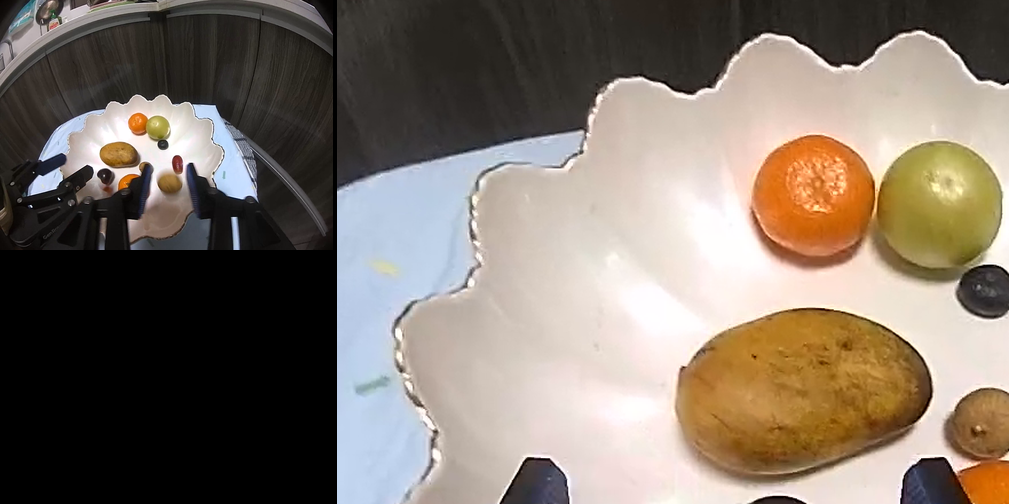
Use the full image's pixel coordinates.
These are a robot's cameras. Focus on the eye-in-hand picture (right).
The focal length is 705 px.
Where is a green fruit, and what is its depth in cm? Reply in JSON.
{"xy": [940, 205], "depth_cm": 24.0}
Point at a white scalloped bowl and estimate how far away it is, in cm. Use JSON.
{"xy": [537, 248], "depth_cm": 22.7}
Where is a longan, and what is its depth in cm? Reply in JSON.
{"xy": [986, 425], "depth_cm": 20.1}
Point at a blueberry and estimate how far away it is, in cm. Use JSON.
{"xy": [986, 291], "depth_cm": 24.9}
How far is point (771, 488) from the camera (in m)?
0.212
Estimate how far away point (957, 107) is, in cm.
26.9
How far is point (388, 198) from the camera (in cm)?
32.1
